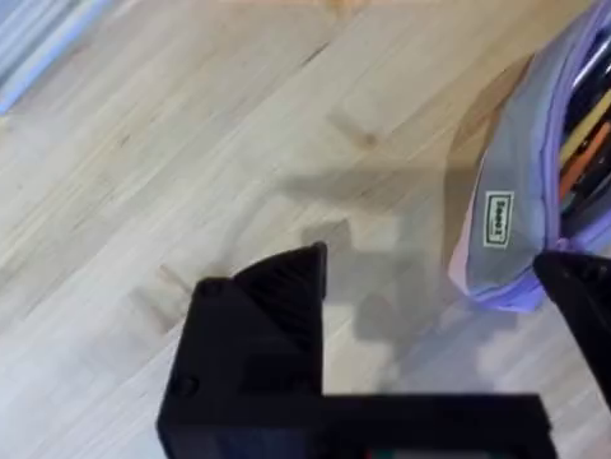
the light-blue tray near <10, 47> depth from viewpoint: 39.2cm
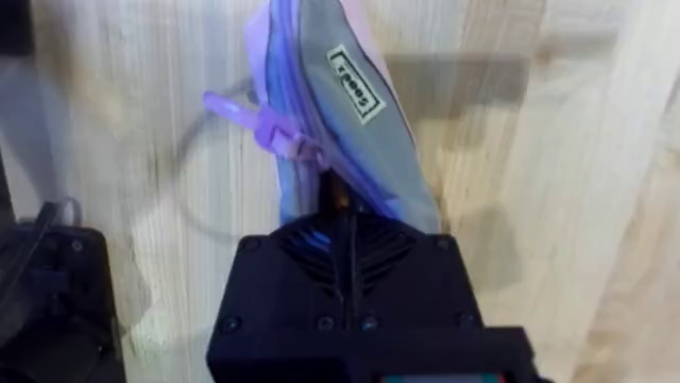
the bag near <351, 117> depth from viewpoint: 19.7cm
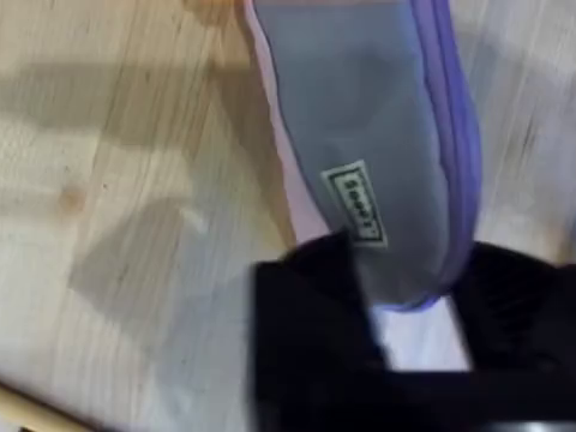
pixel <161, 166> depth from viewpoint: 21.5cm
